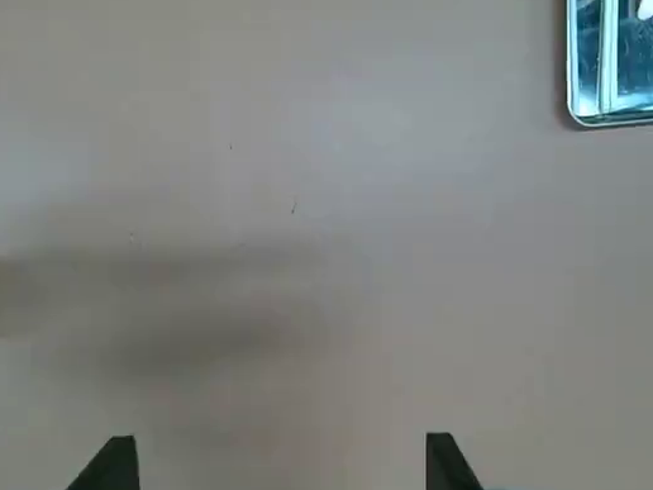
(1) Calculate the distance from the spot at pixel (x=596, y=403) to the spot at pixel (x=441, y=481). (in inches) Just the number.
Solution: 22.6
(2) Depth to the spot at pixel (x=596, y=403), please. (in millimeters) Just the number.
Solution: 592
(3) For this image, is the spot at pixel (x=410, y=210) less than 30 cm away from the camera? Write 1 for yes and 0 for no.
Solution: 0
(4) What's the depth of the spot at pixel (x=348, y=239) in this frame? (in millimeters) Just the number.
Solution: 570
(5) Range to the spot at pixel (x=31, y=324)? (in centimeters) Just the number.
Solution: 58.1
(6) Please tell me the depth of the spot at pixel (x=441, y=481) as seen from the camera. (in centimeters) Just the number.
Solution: 12.1
